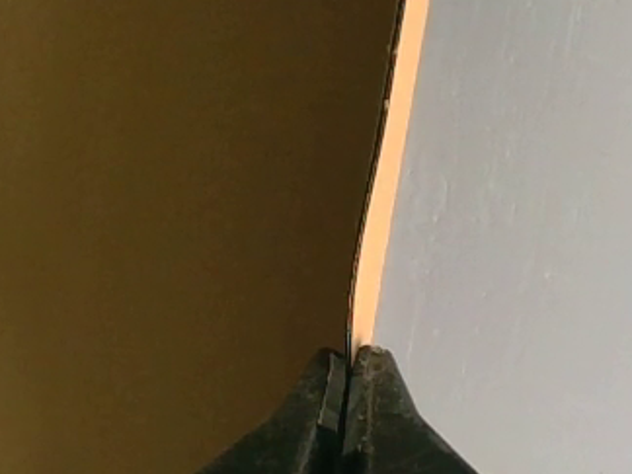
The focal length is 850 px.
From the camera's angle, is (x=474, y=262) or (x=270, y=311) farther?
(x=474, y=262)

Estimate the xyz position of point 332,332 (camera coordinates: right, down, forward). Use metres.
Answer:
(0.004, 0.019, 0.164)

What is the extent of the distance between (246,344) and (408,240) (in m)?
0.46

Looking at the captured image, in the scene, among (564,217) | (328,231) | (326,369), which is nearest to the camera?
(326,369)

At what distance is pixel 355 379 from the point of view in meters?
0.12

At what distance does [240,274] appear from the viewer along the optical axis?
17.1cm

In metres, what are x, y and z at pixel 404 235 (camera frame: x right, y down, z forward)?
(0.066, -0.001, 0.619)

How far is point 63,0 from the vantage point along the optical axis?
183 millimetres

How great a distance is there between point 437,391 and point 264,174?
0.49 m

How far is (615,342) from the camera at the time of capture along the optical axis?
1.891 ft

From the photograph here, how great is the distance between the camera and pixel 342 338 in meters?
0.16

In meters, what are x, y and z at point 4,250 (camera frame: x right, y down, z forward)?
(-0.066, 0.003, 0.186)

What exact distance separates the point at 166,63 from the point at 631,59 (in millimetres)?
450

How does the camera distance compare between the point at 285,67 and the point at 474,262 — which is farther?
the point at 474,262

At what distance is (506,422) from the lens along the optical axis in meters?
0.61

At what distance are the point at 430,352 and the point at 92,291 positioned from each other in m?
0.47

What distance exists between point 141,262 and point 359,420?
0.09 metres

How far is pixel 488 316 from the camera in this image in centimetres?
60.6

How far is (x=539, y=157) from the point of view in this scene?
1.896 ft

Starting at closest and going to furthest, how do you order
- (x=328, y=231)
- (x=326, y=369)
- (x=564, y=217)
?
(x=326, y=369)
(x=328, y=231)
(x=564, y=217)

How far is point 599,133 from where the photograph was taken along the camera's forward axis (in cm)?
56.2

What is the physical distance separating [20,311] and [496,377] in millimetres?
476

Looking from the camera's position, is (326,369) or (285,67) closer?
(326,369)
